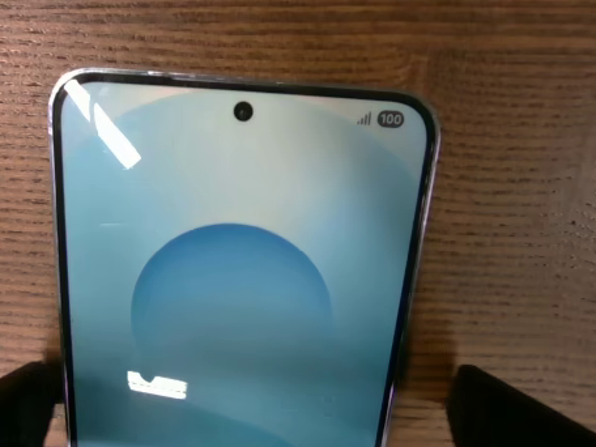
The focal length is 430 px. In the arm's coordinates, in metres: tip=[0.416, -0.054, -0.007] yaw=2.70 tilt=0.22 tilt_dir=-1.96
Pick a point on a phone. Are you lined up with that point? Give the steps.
Phone: pixel (243, 187)
Spot straight below the gripper: (252, 383)
Gap right in the image ≈ -0.002 m
Gap up in the image ≈ 0.044 m
Image right, in the arm's axes = (cos(yaw), sin(yaw)) = (cos(2.70), sin(2.70)) = (-0.904, 0.427)
Image up, in the arm's axes = (-sin(yaw), cos(yaw)) = (-0.427, -0.904)
Move = gap right * image right + gap up * image up = -0.002 * (-0.904, 0.427) + 0.044 * (-0.427, -0.904) = (-0.017, -0.041) m
Target = tip + move = (0.416, -0.054) + (-0.017, -0.041) = (0.399, -0.095) m
Distance to move = sqrt((-0.017)^2 + (-0.041)^2) = 0.044 m
Lined up (within 0.02 m)? 0.044 >= 0.02, so no
